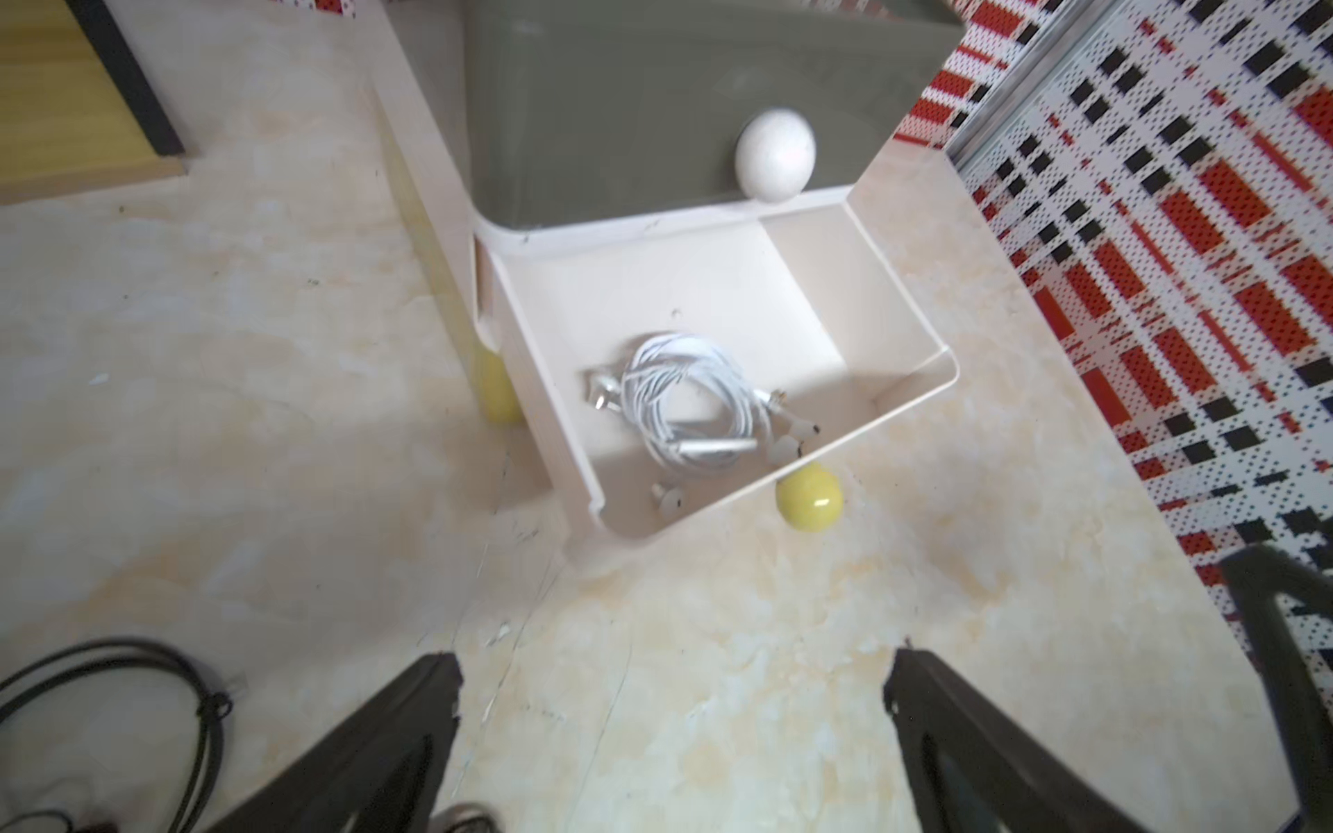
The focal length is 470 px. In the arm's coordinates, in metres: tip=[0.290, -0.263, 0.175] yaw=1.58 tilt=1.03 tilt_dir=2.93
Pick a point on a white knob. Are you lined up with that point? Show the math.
White knob: pixel (775, 155)
Going straight down, the gripper lands at: (559, 689)
Error right in the picture ≈ 0.031 m
Error up in the picture ≈ 0.149 m
Picture right, in the arm's axes = (cos(yaw), sin(yaw)) = (cos(1.58), sin(1.58)) = (-0.009, 1.000)
Picture up, in the arm's axes = (-sin(yaw), cos(yaw)) = (-1.000, -0.009)
Move = error right · picture right + error up · picture up = 0.031 · (-0.009, 1.000) + 0.149 · (-1.000, -0.009) = (-0.149, 0.030) m
Goal = tip + move = (0.290, -0.263) + (-0.149, 0.030) = (0.141, -0.233) m
Distance to move = √((-0.149)² + 0.030²) = 0.152 m
Lined up (within 0.02 m)? 0.152 ≥ 0.02, so no
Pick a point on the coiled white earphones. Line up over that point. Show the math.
Coiled white earphones: pixel (681, 393)
Going straight down, the gripper lands at: (559, 689)
Error right in the picture ≈ 0.035 m
Error up in the picture ≈ 0.120 m
Picture right, in the arm's axes = (cos(yaw), sin(yaw)) = (cos(1.58), sin(1.58)) = (-0.009, 1.000)
Picture up, in the arm's axes = (-sin(yaw), cos(yaw)) = (-1.000, -0.009)
Move = error right · picture right + error up · picture up = 0.035 · (-0.009, 1.000) + 0.120 · (-1.000, -0.009) = (-0.120, 0.034) m
Goal = tip + move = (0.290, -0.263) + (-0.120, 0.034) = (0.170, -0.229) m
Distance to move = √((-0.120)² + 0.034²) = 0.125 m
Lined up before moving (within 0.02 m)? 0.125 ≥ 0.02, so no
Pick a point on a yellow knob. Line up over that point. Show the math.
Yellow knob: pixel (809, 497)
Going straight down, the gripper lands at: (559, 689)
Error right in the picture ≈ 0.081 m
Error up in the picture ≈ 0.064 m
Picture right, in the arm's axes = (cos(yaw), sin(yaw)) = (cos(1.58), sin(1.58)) = (-0.009, 1.000)
Picture up, in the arm's axes = (-sin(yaw), cos(yaw)) = (-1.000, -0.009)
Move = error right · picture right + error up · picture up = 0.081 · (-0.009, 1.000) + 0.064 · (-1.000, -0.009) = (-0.065, 0.080) m
Goal = tip + move = (0.290, -0.263) + (-0.065, 0.080) = (0.225, -0.183) m
Distance to move = √((-0.065)² + 0.080²) = 0.103 m
Lined up before moving (within 0.02 m)? 0.103 ≥ 0.02, so no
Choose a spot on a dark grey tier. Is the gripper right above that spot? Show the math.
Dark grey tier: pixel (650, 94)
Going straight down, the gripper lands at: (559, 689)
Error right in the picture ≈ -0.017 m (measured in the arm's xy plane; from this camera angle, the point appears right of the landing spot)
Error up in the picture ≈ 0.141 m
Picture right, in the arm's axes = (cos(yaw), sin(yaw)) = (cos(1.58), sin(1.58)) = (-0.009, 1.000)
Picture up, in the arm's axes = (-sin(yaw), cos(yaw)) = (-1.000, -0.009)
Move = error right · picture right + error up · picture up = -0.017 · (-0.009, 1.000) + 0.141 · (-1.000, -0.009) = (-0.141, -0.018) m
Goal = tip + move = (0.290, -0.263) + (-0.141, -0.018) = (0.149, -0.281) m
Distance to move = √((-0.141)² + (-0.018)²) = 0.142 m
Lined up (within 0.02 m)? 0.142 ≥ 0.02, so no
